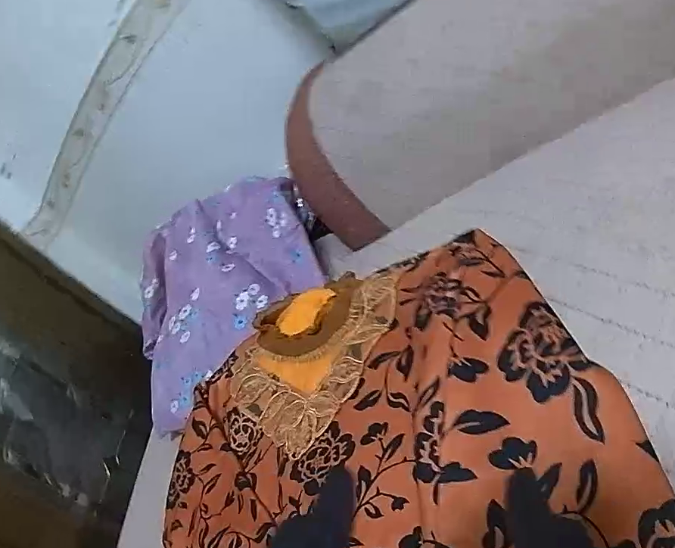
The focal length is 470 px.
[request] Depth ordering question: the garment at (461,502) in front of the sofa backrest at (531,71) relative to the camera?
[reply] yes
[request] distance from camera to the purple flowered cloth at (220,291) (centimetres)?
[reply] It's roughly 69.9 cm from the lens.
[request] hey which is further back, pixel (390,369) or pixel (384,70)
[reply] Pixel (384,70) is more distant.
